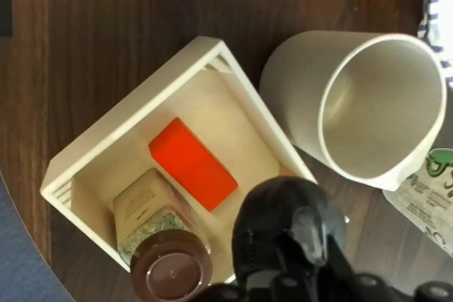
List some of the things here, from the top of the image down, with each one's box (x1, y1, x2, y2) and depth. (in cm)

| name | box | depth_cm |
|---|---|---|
| paper cup | [260, 31, 446, 190] | 29.1 |
| white box | [41, 37, 315, 283] | 29.3 |
| red block | [149, 118, 238, 211] | 27.6 |
| spice jar | [113, 168, 210, 265] | 25.6 |

